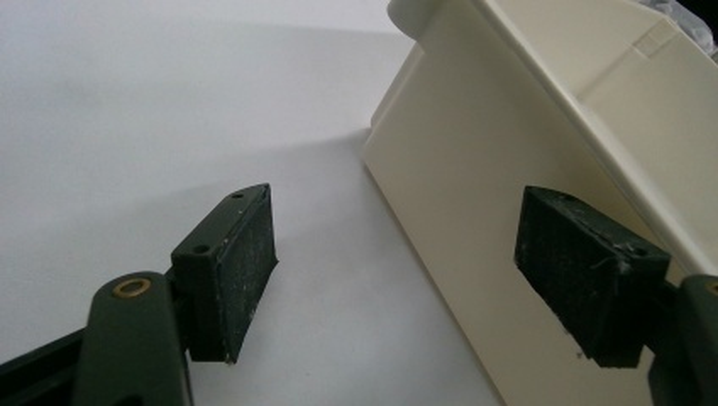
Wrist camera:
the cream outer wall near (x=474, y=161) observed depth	0.12 meters
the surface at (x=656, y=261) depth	0.06 meters
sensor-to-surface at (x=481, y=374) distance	0.14 meters
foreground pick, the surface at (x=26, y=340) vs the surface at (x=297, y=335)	The surface at (x=26, y=340)
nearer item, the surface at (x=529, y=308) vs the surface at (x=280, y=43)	The surface at (x=529, y=308)
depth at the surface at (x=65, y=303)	0.10 meters
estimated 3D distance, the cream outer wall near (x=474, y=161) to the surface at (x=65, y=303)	0.13 meters
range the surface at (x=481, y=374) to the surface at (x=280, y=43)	0.18 meters
